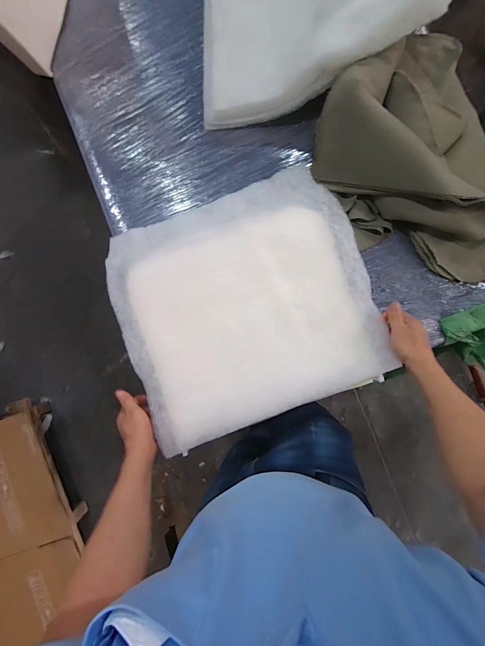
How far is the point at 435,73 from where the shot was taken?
0.61 meters

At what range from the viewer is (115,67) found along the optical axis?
0.68 metres

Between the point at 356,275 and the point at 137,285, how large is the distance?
1.520ft

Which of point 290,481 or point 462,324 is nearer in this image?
point 290,481

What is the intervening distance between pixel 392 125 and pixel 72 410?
1.61m

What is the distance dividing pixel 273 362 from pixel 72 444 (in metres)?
1.25

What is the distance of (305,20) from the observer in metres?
0.59

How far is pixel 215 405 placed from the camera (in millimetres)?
603

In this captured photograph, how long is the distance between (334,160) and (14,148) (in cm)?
146.8

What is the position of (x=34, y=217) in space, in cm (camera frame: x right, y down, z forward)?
(-100.2, -51.5, 136.3)

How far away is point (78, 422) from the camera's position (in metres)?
1.38

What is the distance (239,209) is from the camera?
618 mm

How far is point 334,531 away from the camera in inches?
11.78

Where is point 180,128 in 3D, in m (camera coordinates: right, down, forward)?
(-0.152, -0.485, 0.685)

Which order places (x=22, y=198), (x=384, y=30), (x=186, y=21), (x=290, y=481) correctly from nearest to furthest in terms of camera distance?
(x=290, y=481) → (x=384, y=30) → (x=186, y=21) → (x=22, y=198)

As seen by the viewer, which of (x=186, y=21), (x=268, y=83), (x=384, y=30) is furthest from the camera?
(x=186, y=21)

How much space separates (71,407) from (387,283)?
4.795 feet

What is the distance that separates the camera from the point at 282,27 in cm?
59.7

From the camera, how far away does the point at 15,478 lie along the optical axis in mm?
1261

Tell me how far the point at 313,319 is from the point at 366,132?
1.242 feet

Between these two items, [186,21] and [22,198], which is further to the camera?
[22,198]

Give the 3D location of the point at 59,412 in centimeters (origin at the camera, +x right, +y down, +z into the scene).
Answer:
(-87.1, 42.3, 138.2)

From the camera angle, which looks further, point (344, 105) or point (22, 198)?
point (22, 198)
